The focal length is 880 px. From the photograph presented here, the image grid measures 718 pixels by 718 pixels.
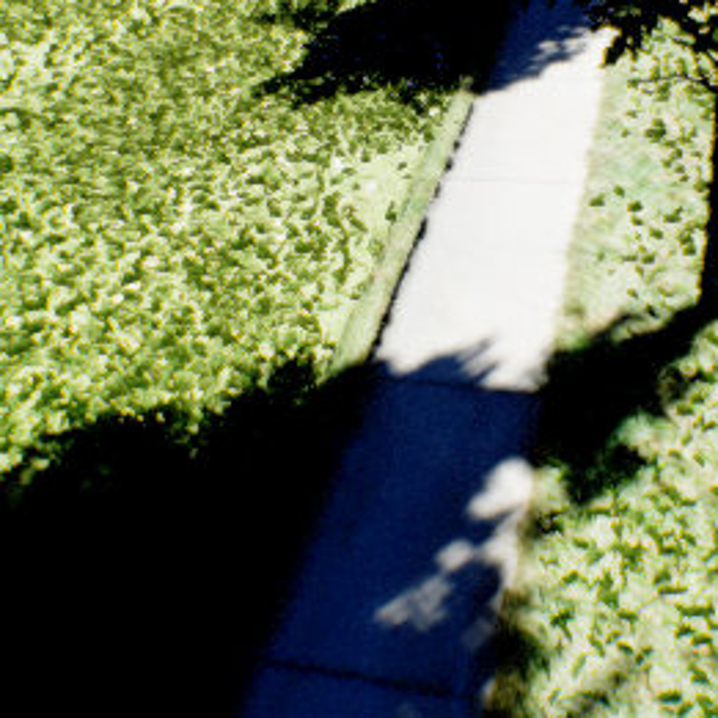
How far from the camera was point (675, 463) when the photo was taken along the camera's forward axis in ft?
16.0

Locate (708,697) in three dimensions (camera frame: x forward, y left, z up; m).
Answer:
(4.01, -1.49, -1.37)

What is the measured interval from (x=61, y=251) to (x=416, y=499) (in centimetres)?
358

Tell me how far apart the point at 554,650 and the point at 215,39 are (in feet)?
24.3

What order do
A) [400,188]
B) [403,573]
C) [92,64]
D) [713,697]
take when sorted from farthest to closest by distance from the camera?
[92,64] → [400,188] → [403,573] → [713,697]

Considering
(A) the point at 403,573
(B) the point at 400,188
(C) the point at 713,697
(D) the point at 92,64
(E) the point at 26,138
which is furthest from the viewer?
(D) the point at 92,64

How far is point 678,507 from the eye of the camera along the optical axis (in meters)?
4.67

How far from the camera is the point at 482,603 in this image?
4.55m

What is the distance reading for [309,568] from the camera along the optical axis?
4.87m

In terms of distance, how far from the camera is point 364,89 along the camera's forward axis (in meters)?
8.44

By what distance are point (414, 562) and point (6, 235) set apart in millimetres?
4357

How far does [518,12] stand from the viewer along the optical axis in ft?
30.6

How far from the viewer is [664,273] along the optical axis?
5902 mm

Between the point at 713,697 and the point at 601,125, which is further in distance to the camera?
the point at 601,125

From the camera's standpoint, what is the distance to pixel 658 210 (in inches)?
248

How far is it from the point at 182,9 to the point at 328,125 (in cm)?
333

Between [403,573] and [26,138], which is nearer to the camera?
[403,573]

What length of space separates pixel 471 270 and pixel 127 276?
2.52 metres

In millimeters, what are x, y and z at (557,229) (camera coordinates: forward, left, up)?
(6447, -1493, 985)

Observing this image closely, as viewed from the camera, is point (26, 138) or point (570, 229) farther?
point (26, 138)

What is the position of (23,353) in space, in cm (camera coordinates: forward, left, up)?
(621, 221, 10)

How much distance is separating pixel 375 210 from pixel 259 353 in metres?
1.77

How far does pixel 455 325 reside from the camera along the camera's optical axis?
5.92 m
